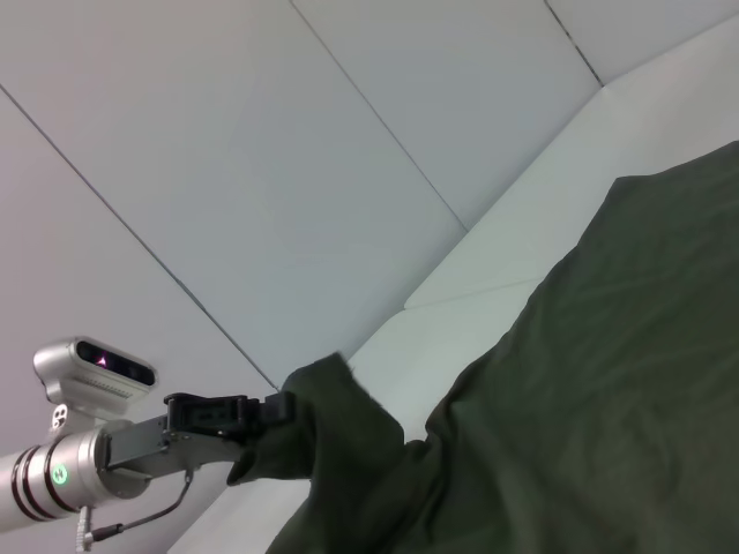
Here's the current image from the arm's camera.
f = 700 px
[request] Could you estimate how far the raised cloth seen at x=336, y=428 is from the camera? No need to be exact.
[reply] Roughly 470 mm.
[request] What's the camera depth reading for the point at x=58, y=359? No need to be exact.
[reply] Roughly 510 mm.
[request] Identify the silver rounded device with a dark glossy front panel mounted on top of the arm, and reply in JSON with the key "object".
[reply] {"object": "camera"}
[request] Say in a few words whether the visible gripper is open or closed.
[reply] Closed, on dark green fabric
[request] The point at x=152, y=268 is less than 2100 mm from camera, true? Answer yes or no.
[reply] Yes.
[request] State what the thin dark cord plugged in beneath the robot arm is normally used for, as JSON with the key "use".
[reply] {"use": "carrying power or data signals"}
